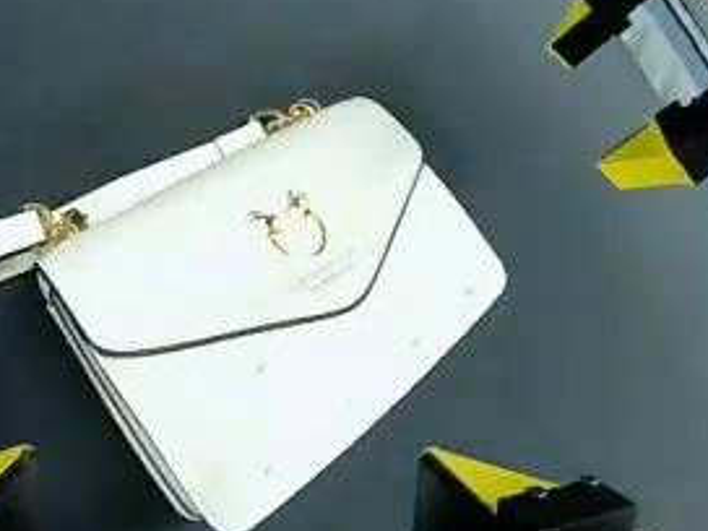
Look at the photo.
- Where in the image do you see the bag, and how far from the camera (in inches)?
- (266, 303), 8.9 in
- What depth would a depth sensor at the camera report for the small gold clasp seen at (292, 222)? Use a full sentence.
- In camera coordinates, the small gold clasp seen at (292, 222) has a depth of 9.6 in.
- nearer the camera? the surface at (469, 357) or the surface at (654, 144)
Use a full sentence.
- Depth-wise, of the surface at (469, 357) and the surface at (654, 144), the nearer is the surface at (654, 144).
